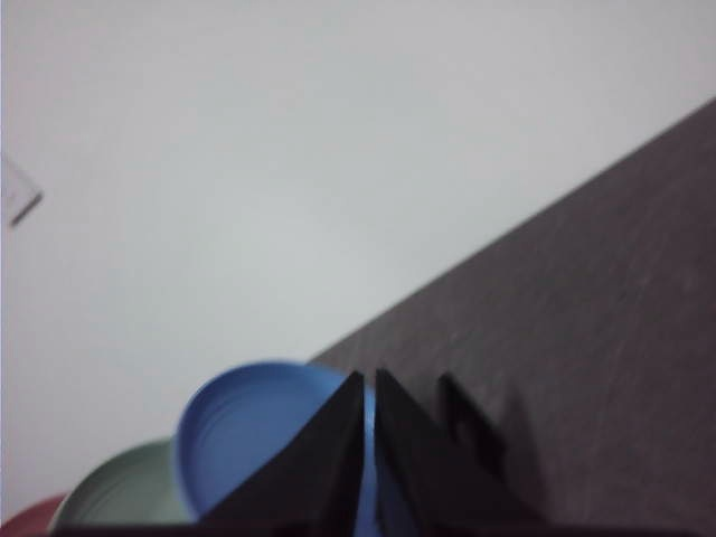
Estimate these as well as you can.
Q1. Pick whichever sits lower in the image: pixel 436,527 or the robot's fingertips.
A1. Pixel 436,527.

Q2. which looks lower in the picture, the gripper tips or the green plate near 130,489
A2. The green plate near 130,489.

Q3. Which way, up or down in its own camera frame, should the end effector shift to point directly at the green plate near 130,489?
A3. down

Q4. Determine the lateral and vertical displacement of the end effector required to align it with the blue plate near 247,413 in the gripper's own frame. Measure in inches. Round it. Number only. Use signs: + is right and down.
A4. [-4, 7]

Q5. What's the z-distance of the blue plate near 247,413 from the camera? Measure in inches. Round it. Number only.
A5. 15

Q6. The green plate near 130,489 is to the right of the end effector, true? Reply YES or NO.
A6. NO.

